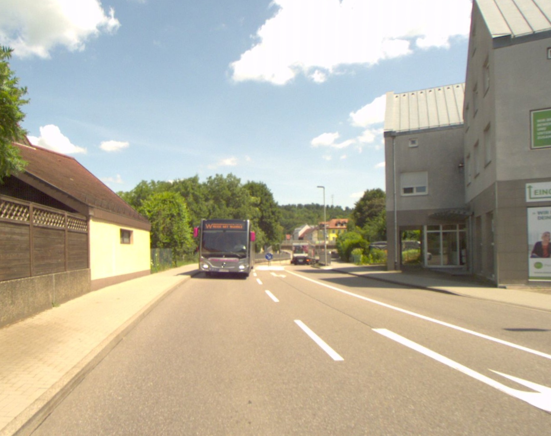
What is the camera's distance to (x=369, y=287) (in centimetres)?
1782

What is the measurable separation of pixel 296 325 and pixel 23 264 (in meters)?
5.68

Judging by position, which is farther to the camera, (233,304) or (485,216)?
(485,216)

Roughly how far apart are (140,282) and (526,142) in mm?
14628

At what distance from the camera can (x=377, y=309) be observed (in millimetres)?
11355

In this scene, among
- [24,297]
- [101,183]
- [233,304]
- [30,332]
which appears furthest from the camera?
[101,183]

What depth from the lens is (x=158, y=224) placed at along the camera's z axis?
93.8ft

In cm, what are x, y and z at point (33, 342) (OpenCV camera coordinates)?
(-392, 199, 579)

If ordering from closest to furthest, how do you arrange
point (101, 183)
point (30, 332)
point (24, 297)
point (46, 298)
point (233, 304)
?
point (30, 332), point (24, 297), point (46, 298), point (233, 304), point (101, 183)

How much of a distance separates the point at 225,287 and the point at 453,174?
16040mm

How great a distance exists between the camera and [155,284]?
49.7 feet

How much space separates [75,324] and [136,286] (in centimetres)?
711

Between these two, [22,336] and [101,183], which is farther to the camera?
[101,183]

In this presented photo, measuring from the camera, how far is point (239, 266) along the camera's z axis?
20.1 m

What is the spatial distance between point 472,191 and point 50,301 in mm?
20044

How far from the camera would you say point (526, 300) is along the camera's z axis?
1314cm

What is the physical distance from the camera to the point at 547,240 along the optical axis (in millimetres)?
15032

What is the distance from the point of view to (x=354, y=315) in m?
10.1

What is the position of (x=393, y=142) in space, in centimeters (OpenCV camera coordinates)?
(681, -448, 2687)

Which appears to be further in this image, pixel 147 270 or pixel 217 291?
pixel 147 270

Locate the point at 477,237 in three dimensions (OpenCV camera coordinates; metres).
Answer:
(8.87, 0.98, 20.39)

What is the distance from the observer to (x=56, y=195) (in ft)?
37.5

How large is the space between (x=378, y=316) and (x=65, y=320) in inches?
279
